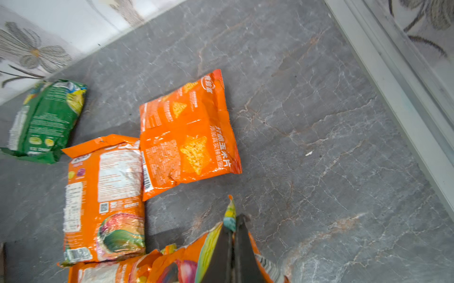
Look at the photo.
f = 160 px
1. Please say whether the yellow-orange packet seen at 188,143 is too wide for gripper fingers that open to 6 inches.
no
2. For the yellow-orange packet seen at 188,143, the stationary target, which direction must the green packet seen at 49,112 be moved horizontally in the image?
right
